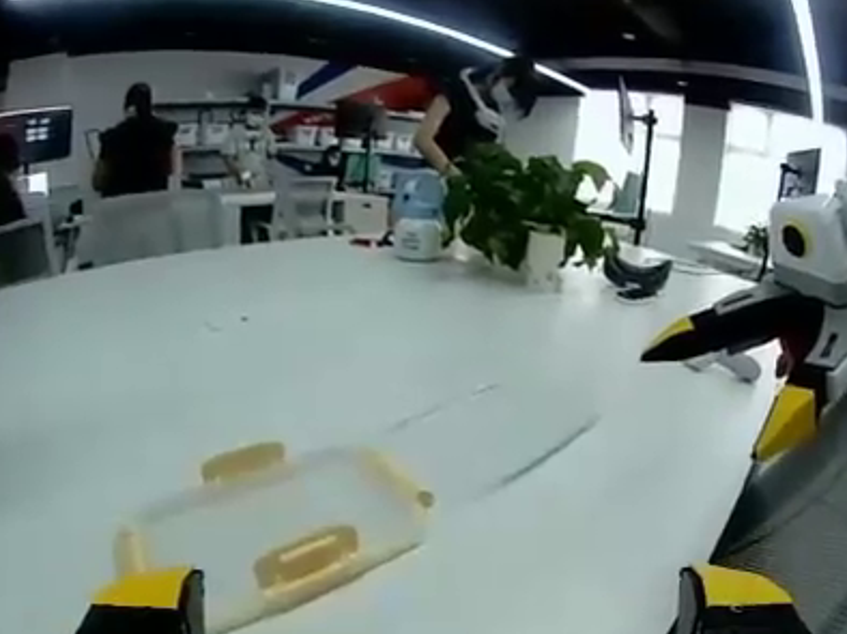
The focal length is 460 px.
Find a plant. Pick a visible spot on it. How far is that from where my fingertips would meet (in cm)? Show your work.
Where the fingertips would meet: at (452, 538), depth ~ 12.4 cm
Plant: at (499, 196), depth ~ 83.5 cm
Ahead = object depth - fingertip depth = 83.5 - 12.4 = 71.1 cm
Right of the fingertips ~ 7.7 cm
Down from the fingertips ~ -36.8 cm
Distance = sqrt(ahead**2 + right**2 + down**2) = sqrt(71.1**2 + 7.7**2 + (-36.8)**2) = 80.4 cm
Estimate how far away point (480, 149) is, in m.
0.921
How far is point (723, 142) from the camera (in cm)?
448.5
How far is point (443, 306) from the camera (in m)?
0.715
